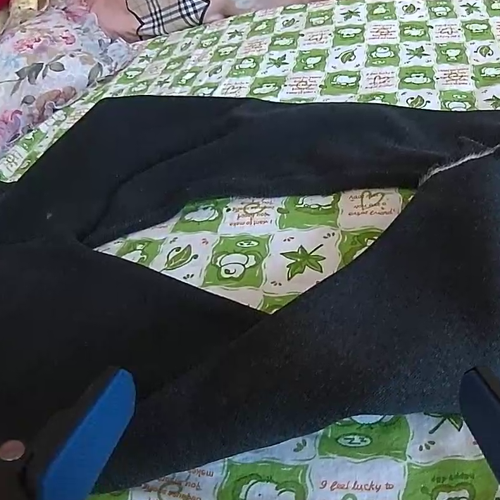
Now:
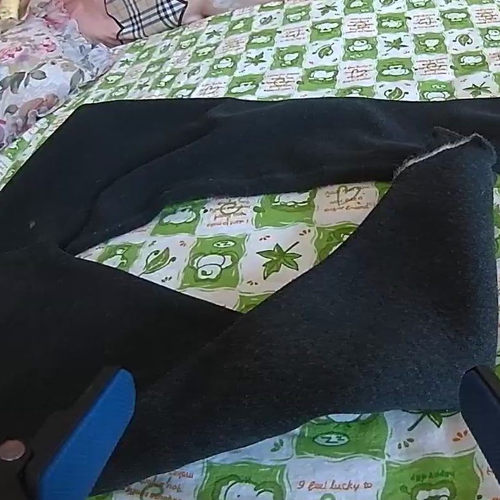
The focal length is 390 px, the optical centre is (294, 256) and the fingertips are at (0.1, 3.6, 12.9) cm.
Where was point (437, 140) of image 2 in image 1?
[461, 150]
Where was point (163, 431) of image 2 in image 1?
[182, 428]
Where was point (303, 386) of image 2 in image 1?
[333, 385]
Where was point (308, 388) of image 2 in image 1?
[338, 388]
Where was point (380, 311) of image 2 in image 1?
[406, 314]
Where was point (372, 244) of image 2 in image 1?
[397, 249]
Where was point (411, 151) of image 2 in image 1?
[435, 159]
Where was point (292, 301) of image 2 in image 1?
[320, 302]
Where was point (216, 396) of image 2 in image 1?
[244, 394]
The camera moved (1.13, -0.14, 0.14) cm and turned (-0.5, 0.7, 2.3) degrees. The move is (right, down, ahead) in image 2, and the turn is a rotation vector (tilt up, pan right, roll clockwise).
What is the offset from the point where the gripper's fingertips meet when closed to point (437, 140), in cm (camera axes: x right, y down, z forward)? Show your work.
Match in image 1: (461, 150)
Lens distortion: too large to triangulate
Depth ≈ 22.3 cm
Right of the camera ≈ 8.8 cm
Down from the camera ≈ -7.2 cm
From the fingertips = (right, down, depth) − fingertips = (8.8, -7.2, 22.3) − (0.1, 3.6, 12.9) = (8.7, -10.8, 9.4) cm
Between the fingers? no
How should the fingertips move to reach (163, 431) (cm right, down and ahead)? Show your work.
Match in image 1: (182, 428)
Lens distortion: too large to triangulate
Depth ≈ 13.8 cm
Right of the camera ≈ -5.2 cm
Down from the camera ≈ 7.0 cm
From the fingertips = (right, down, depth) − fingertips = (-5.2, 7.0, 13.8) − (0.1, 3.6, 12.9) = (-5.3, 3.4, 0.9) cm
Between the fingers? no
